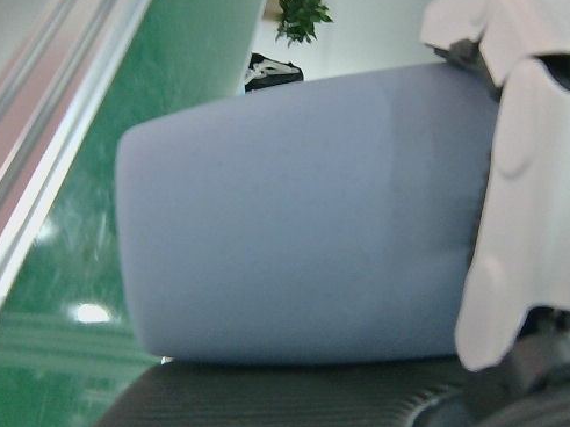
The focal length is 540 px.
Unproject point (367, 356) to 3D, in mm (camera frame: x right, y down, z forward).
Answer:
(16, 28, 107)

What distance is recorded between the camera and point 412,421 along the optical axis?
0.079 m

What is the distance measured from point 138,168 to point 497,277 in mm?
73

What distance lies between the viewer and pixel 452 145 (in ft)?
0.325

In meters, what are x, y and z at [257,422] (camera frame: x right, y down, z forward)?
(-0.004, 0.032, 0.083)

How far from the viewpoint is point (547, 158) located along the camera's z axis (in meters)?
0.076

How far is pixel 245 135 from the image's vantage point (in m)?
0.107

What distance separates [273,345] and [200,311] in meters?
0.016

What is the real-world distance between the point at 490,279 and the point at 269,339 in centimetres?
4.5

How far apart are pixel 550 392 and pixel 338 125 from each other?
0.191 ft

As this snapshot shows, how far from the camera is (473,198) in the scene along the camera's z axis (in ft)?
0.322

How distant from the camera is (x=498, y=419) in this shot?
65mm

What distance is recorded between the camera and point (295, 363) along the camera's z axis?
0.110 metres

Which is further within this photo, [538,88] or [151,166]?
[151,166]

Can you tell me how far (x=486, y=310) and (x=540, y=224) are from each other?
0.018m

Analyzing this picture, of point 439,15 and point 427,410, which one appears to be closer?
point 427,410

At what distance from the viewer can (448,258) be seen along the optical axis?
3.92 inches

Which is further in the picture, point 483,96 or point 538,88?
point 483,96

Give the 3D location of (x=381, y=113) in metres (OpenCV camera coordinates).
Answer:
(0.019, -0.019, 0.103)

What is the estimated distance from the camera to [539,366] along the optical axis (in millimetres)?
70
